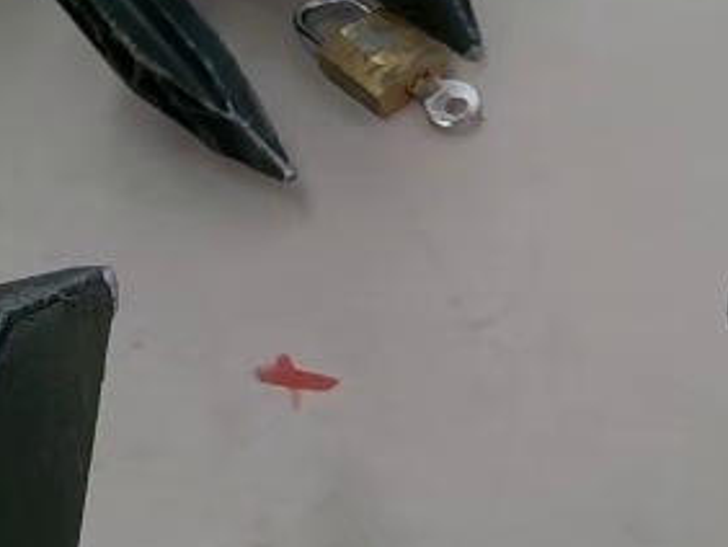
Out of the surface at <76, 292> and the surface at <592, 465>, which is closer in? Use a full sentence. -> Between the surface at <592, 465> and the surface at <76, 292>, the nearer to the camera turns out to be the surface at <76, 292>.
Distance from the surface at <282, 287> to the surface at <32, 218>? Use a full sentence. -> The surface at <32, 218> and the surface at <282, 287> are 6.5 cm apart.
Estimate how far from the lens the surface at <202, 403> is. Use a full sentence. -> The camera is separated from the surface at <202, 403> by 20.6 cm.
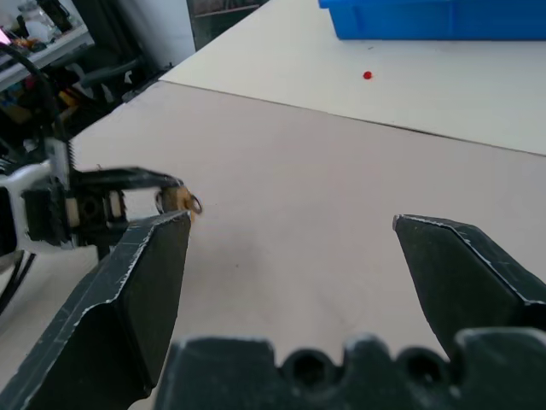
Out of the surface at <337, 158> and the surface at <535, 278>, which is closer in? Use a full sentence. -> Between the surface at <535, 278> and the surface at <337, 158>, the nearer to the camera turns out to be the surface at <535, 278>.
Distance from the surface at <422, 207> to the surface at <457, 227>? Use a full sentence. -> The surface at <457, 227> and the surface at <422, 207> are 18.5 cm apart.
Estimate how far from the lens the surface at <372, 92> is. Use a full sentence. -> The camera is separated from the surface at <372, 92> by 38.8 cm.
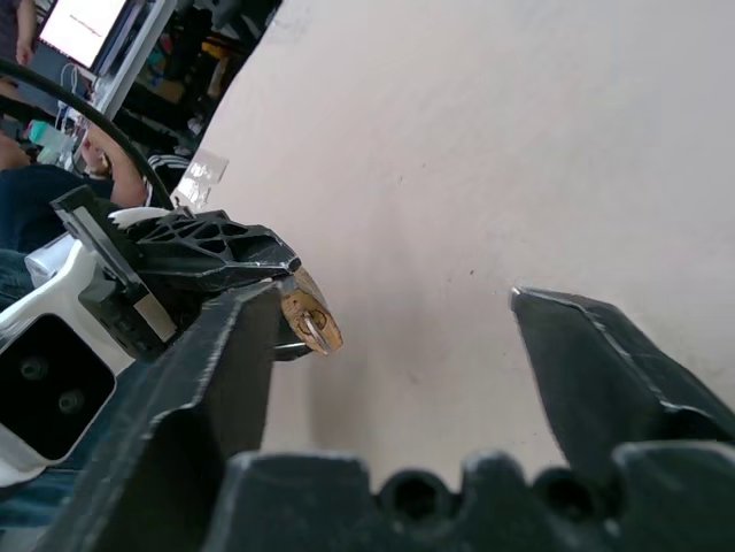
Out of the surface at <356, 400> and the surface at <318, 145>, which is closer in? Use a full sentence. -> Between the surface at <318, 145> and the surface at <356, 400>, the nearer to the camera turns out to be the surface at <356, 400>.
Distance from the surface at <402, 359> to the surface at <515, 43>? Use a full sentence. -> The surface at <515, 43> and the surface at <402, 359> are 19.4 cm apart.
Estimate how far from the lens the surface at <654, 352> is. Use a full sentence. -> The camera is separated from the surface at <654, 352> by 6.8 cm.
